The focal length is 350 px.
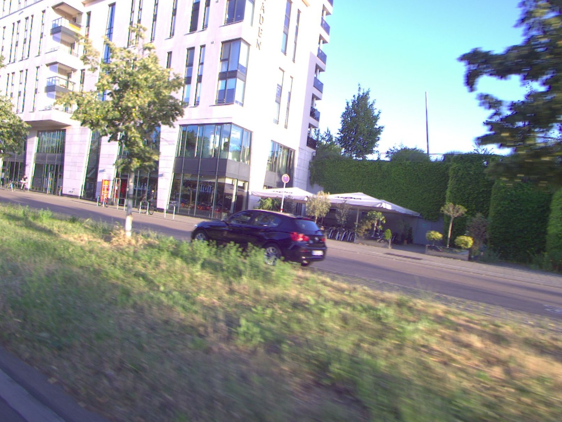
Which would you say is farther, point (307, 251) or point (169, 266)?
point (307, 251)

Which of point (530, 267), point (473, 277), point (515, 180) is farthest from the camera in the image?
point (530, 267)

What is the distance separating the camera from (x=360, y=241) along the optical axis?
19.8m

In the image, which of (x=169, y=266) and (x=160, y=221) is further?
(x=160, y=221)

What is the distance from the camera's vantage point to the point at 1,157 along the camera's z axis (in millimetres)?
15208

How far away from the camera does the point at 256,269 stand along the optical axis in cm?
652

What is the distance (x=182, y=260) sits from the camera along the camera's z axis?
7492 mm

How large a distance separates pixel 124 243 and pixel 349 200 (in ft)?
48.4

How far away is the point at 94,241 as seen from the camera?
30.7 feet

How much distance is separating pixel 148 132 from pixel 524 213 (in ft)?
69.4

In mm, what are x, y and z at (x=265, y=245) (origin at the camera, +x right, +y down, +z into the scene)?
(-412, 862, 9020)

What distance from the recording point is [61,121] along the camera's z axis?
36211mm

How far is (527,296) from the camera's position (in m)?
9.42

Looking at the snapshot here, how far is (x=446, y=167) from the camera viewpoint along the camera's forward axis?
91.2 feet

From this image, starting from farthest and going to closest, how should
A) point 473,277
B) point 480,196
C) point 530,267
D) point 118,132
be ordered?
point 480,196 > point 530,267 > point 473,277 > point 118,132

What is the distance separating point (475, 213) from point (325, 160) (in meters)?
14.4

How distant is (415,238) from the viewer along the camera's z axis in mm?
29090

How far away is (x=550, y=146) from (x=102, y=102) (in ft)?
30.1

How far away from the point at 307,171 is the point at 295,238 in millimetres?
26833

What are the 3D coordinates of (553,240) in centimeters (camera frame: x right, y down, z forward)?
(1381, 145, 1713)

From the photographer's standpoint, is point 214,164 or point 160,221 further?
point 214,164

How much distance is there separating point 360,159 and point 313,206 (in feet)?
44.3

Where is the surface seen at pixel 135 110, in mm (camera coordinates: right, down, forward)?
(-4067, -2695, 9876)
